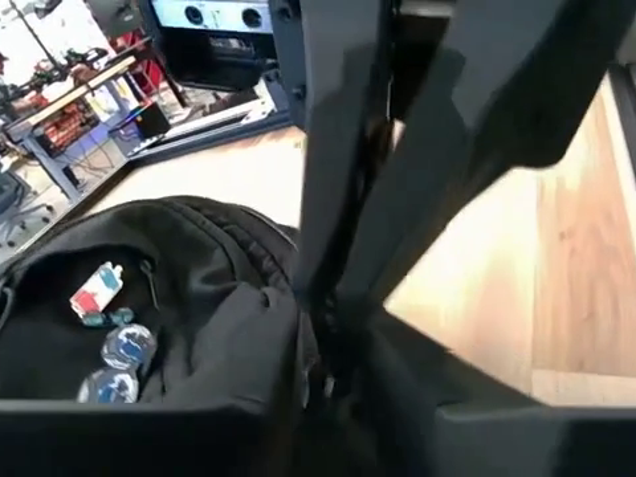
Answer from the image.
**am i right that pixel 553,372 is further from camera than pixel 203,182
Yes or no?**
no

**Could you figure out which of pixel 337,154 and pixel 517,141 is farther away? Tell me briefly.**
Of the two, pixel 337,154 and pixel 517,141, the farther is pixel 517,141.

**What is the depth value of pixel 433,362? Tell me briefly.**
From where the picture was taken, pixel 433,362 is about 72 mm away.

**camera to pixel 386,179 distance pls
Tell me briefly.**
The estimated depth of pixel 386,179 from the camera is 81 mm.

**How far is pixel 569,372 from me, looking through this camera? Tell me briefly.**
The distance between the lens and pixel 569,372 is 203 mm.

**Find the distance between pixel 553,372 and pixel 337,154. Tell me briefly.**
Pixel 553,372 and pixel 337,154 are 177 mm apart.

